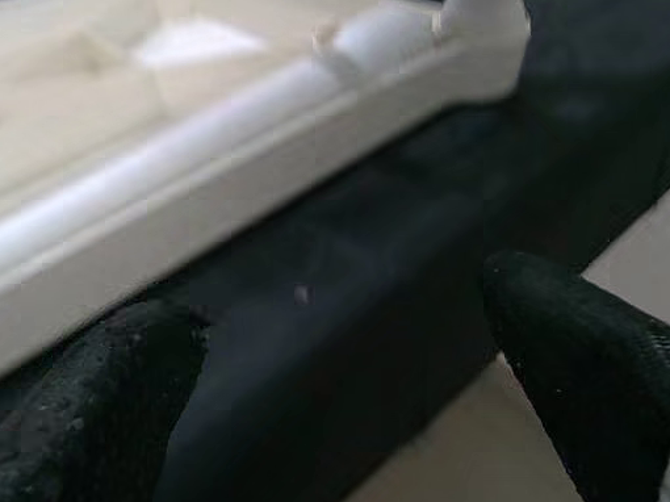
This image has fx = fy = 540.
Input: Find out if the point at (557, 154) is farther than 20 in from the camera
Output: No.
Input: Find the difference in distance from the camera, the point at (482, 188) versus the point at (267, 398). Give it in inches.
Output: 3.1
Input: From this vantage point, how far off is the point at (581, 171), in inches?
Output: 12.3
Input: Estimate the true distance between the point at (557, 154) and the point at (558, 134). Give it in inches.
Output: 0.8
Input: How far away from the viewer does the point at (401, 126) sit, in inches?
Output: 12.4
Input: How far from the camera would you say the point at (385, 80) is, in inches?
Output: 11.2
